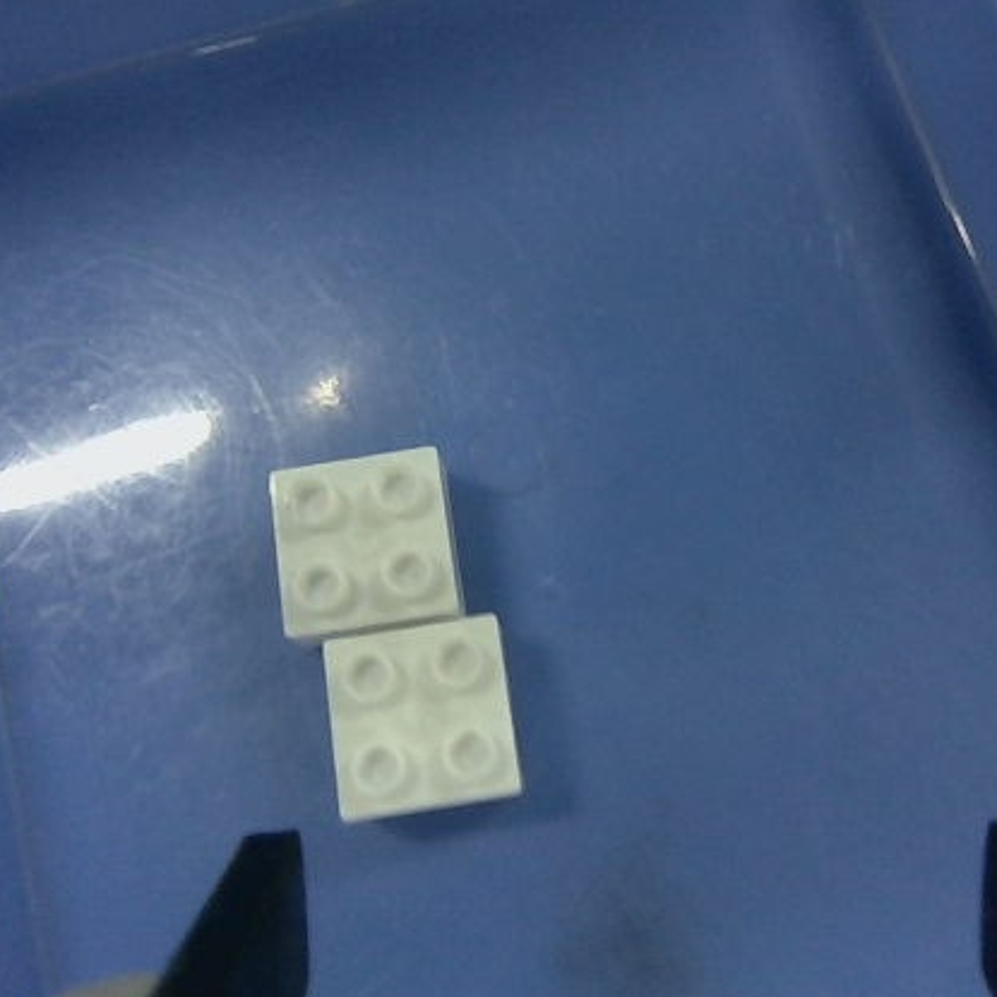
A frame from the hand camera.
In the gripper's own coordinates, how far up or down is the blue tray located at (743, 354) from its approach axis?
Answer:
up 2.8 in
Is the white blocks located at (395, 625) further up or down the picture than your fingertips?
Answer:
up
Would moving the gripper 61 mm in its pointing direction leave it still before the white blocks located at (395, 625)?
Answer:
no
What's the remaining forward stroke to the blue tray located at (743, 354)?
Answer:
3.2 in
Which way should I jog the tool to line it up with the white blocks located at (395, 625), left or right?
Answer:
left
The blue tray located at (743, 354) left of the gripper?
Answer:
no
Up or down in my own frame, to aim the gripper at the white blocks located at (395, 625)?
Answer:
up
